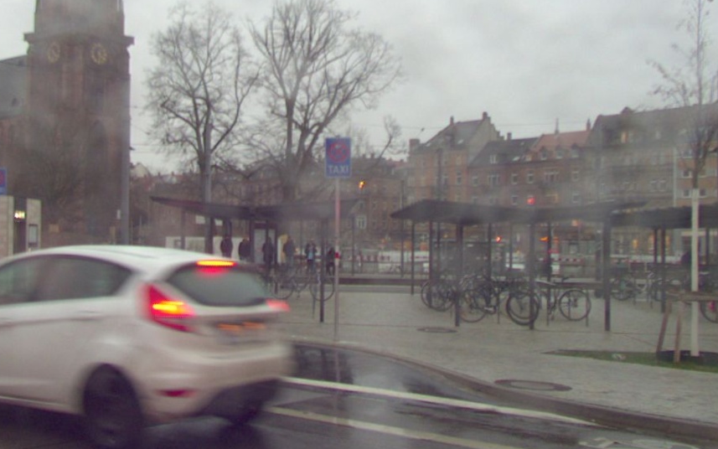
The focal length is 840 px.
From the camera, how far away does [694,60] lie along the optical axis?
13511 mm

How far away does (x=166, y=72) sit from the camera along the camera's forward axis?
6953cm

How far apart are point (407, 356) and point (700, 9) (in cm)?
683

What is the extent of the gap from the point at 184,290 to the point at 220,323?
341 mm

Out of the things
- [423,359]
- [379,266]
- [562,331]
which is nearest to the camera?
[423,359]

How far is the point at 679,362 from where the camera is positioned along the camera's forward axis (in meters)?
12.8

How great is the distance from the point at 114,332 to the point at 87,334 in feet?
0.85

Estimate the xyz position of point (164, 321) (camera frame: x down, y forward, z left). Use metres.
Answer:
(0.63, 5.43, 1.30)

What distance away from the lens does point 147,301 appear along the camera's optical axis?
5593mm

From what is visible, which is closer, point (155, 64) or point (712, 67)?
point (712, 67)

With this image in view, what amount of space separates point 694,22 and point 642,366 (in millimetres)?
5273

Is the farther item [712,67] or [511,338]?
[511,338]

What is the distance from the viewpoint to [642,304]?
2553 cm

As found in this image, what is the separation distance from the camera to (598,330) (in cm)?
1803

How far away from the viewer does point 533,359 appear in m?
12.5

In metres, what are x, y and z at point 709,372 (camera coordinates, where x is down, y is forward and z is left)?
(1.87, 11.73, -4.46)

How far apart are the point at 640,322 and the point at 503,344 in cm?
597

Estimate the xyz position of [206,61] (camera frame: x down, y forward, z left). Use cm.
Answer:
(-1236, 6409, 1198)

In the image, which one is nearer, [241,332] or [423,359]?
[241,332]

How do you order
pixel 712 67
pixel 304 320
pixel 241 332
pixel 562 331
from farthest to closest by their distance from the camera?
pixel 562 331, pixel 712 67, pixel 304 320, pixel 241 332

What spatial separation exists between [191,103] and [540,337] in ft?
170

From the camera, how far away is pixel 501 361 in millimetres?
11903

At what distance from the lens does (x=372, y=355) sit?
12.2m
